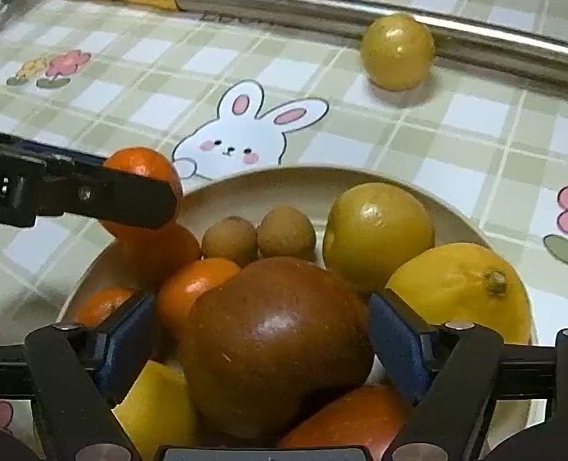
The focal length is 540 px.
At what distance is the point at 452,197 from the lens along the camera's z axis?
27.4cm

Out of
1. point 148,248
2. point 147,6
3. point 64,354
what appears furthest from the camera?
point 147,6

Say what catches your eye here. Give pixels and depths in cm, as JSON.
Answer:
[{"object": "lemon", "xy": [461, 290], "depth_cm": 16.4}, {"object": "yellow round fruit", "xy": [378, 233], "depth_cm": 21.3}, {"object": "wooden bowl", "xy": [259, 178], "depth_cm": 27.0}, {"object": "brown-red apple", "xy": [281, 341], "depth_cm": 13.6}]

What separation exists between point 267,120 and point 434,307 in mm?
202

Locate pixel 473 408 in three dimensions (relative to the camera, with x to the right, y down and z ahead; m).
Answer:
(0.027, 0.026, 0.072)

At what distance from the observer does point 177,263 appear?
0.233 metres

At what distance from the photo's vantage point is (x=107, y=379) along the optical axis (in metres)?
0.097

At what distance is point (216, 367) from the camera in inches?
5.48

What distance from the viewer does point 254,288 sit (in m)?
0.146

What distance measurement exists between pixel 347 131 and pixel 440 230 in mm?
108

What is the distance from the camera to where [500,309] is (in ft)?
0.533

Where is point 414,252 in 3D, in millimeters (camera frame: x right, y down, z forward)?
(52, 9, 213)

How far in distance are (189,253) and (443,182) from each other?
13.9 centimetres

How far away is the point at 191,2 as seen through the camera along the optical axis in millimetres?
433

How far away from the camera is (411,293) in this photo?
0.176 metres

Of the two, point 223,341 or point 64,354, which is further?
point 223,341

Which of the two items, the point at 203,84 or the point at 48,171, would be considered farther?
the point at 203,84

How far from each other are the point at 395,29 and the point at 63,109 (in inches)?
10.01
